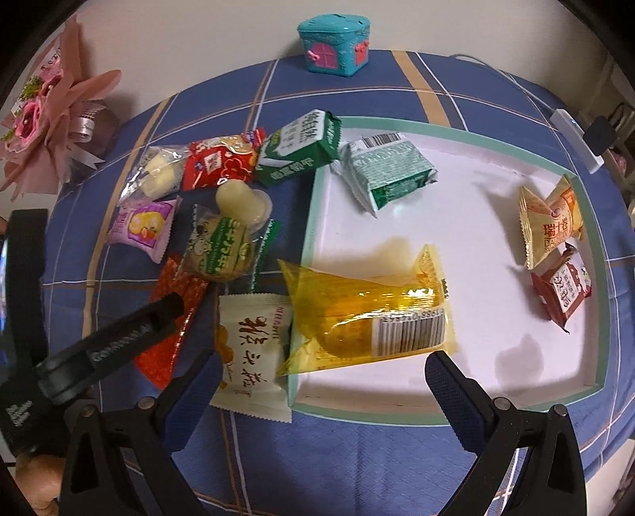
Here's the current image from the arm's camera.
Input: Determine the distance from the blue woven tablecloth @ (357, 468) to the spot at (336, 430). Report lengths in mm. Number only.
Output: 37
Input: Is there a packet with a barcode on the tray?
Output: Yes, there is.
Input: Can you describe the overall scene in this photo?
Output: A table with a blue striped cloth holds many small wrapped snacks, some on a tray and others beside it. Black gripper parts reach in from the lower edge. A pink wrapped bouquet sits at the left, and a small teal container stands near the far edge of the table.
Input: depth from camera for the blue woven tablecloth @ (357, 468)
Report lengths in mm. Number only.
Output: 138
Input: Kindly provide the distance between the spot at (378, 213) and the spot at (332, 464). Report lengths in mm. Number only.
Output: 196
Input: Please report the distance between the lens and the spot at (161, 258). Report lengths in mm. Number only.
Output: 190
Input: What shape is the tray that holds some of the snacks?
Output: The tray is rectangular with rounded corners.
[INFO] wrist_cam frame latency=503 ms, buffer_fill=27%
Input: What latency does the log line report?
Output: The log line reports a latency of 503 ms.
